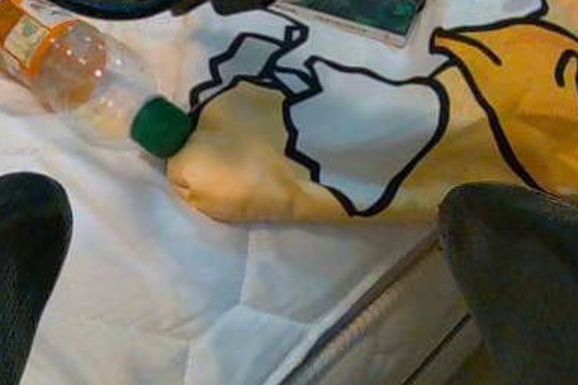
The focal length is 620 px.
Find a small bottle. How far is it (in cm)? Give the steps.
Pixel: (83, 74)
Opposite edges: (41, 104), (97, 30)
Apparent size = sqrt((97 - 41)^2 + (104 - 30)^2) = 93 px
True size ≈ 5.5 cm
Depth = focal length * true size / apparent size = 620 * 5.5 / 93 = 36.7 cm
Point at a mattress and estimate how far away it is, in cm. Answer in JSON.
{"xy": [190, 327], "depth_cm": 30.2}
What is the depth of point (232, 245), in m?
0.324
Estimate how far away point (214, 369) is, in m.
0.300
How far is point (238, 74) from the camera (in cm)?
36.6
